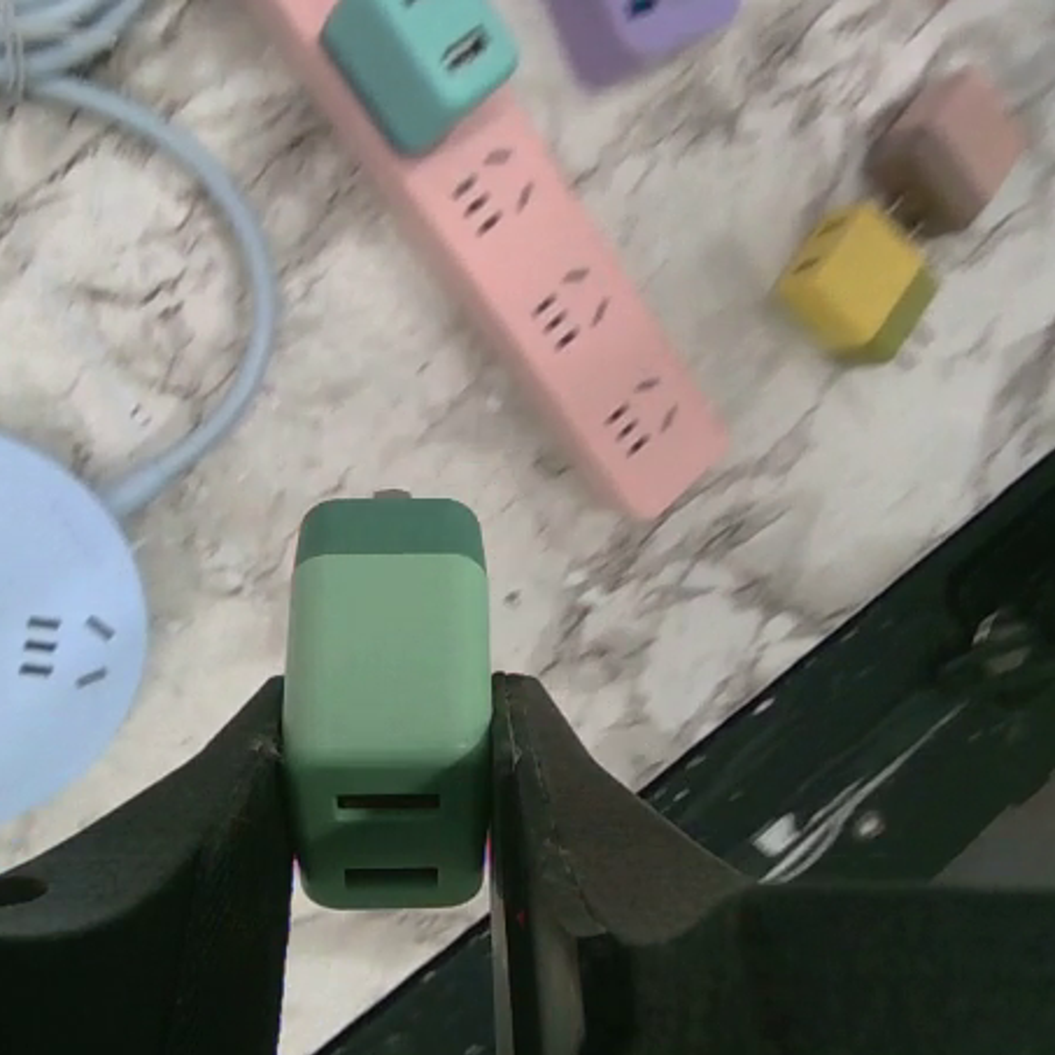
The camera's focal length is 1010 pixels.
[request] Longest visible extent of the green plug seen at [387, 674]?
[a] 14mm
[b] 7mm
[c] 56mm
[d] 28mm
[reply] c
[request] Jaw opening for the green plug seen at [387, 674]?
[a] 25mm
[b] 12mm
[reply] a
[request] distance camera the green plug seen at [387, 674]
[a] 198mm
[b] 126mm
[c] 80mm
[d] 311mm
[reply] b
